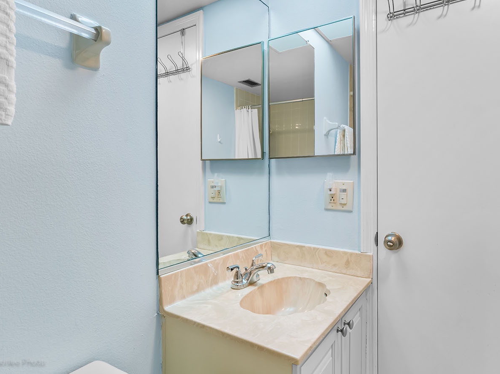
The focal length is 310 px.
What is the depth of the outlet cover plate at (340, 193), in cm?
145.7
